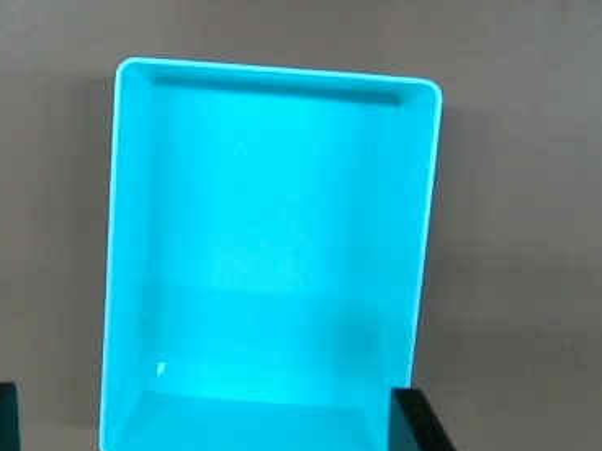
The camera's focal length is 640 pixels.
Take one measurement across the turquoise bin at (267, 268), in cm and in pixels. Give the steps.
True span ≈ 24.5 cm
Edges: (109, 258), (420, 283)
Apparent span = √((420 − 109)² + (283 − 258)²) = 312 px
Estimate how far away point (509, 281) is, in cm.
58.3
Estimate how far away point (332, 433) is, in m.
0.56
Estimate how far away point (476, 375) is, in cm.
59.4
